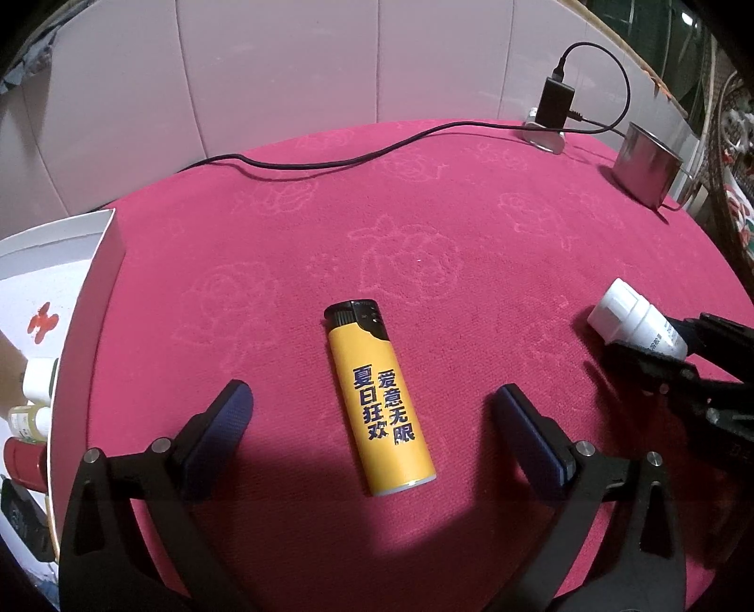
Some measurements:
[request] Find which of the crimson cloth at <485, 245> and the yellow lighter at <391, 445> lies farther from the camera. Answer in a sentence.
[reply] Out of the crimson cloth at <485, 245> and the yellow lighter at <391, 445>, the one further from the camera is the crimson cloth.
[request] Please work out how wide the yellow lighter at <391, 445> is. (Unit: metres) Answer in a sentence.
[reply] A gripper closing on the yellow lighter at <391, 445> needs an opening of about 0.02 m.
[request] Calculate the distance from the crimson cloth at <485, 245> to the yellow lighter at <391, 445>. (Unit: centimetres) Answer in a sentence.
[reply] The Euclidean distance from the crimson cloth at <485, 245> to the yellow lighter at <391, 445> measures 13 cm.
